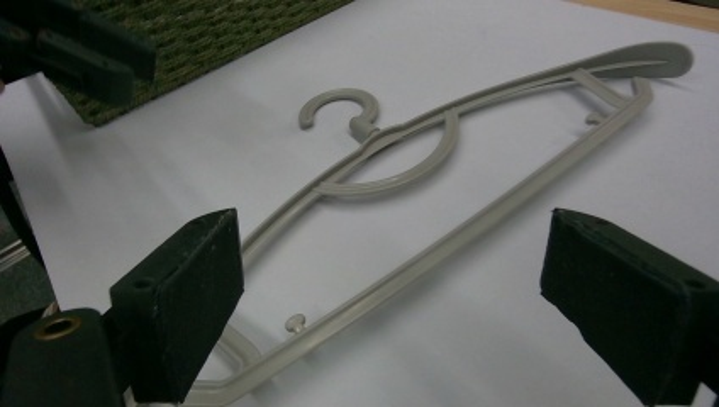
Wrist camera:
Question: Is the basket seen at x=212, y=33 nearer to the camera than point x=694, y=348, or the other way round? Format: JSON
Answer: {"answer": "point x=694, y=348"}

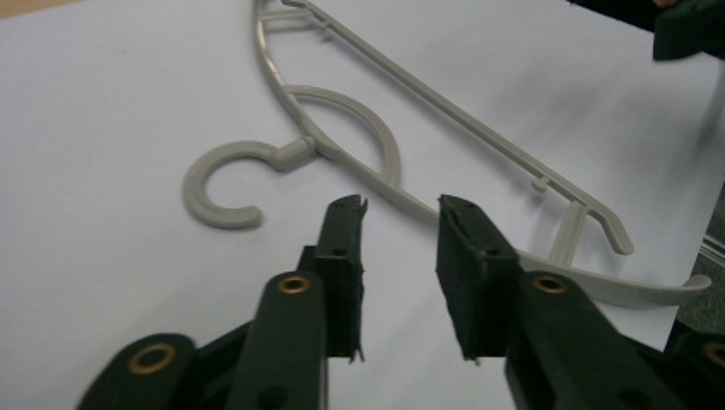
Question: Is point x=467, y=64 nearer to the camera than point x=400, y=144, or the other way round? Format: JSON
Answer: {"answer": "point x=400, y=144"}

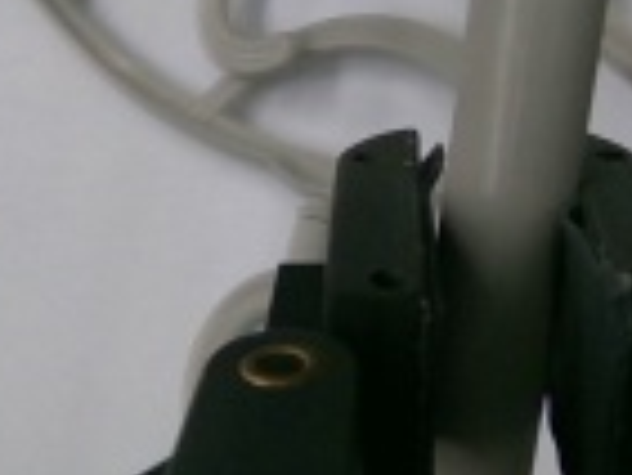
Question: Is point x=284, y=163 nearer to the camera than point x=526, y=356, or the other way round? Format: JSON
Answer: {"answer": "point x=526, y=356"}

